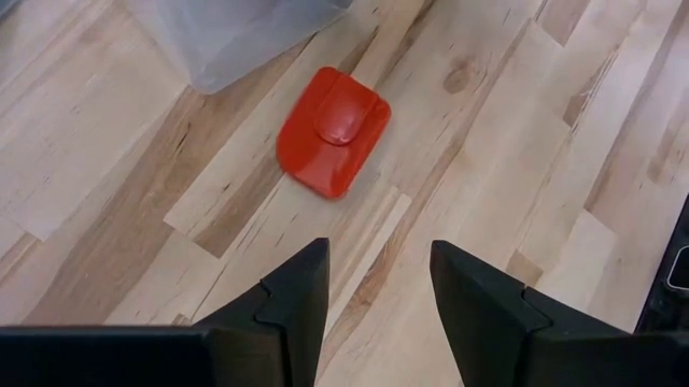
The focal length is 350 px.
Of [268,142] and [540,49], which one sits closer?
[268,142]

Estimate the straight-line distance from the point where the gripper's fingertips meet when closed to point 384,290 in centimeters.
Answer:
15.0

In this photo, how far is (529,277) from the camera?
0.920 ft

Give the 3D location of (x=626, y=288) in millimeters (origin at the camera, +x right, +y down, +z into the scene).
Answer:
(245, 81, 302)

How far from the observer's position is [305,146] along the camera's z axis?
0.24 m

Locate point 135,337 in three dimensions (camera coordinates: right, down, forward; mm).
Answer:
(-21, 14, 35)

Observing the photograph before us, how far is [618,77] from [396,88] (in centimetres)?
23.6

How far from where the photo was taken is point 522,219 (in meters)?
0.29

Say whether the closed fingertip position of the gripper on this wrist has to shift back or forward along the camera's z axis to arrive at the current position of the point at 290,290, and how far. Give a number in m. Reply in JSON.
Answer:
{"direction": "back", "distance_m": 0.040}

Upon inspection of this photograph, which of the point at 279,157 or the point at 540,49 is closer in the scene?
the point at 279,157

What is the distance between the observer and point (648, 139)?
334 mm

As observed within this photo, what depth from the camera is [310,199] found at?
9.70 inches

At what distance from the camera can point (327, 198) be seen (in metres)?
0.25

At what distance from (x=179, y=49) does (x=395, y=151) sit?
6.64 inches

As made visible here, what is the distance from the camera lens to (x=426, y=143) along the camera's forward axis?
274 millimetres

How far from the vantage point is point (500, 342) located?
0.06 metres

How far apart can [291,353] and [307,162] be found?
0.18 meters

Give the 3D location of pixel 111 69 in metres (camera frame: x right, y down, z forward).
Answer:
(-0.154, -0.083, 0.225)

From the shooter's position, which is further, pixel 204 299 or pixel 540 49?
pixel 540 49

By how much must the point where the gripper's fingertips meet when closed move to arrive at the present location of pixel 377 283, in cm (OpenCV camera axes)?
(1.2, 4.3, 14.0)

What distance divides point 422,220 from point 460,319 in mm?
187

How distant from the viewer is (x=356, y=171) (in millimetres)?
249

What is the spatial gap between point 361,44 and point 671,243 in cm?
33.6

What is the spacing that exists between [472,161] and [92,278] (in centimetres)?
27.6

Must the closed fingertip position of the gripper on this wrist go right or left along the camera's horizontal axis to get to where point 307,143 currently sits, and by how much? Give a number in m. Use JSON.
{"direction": "left", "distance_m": 0.037}
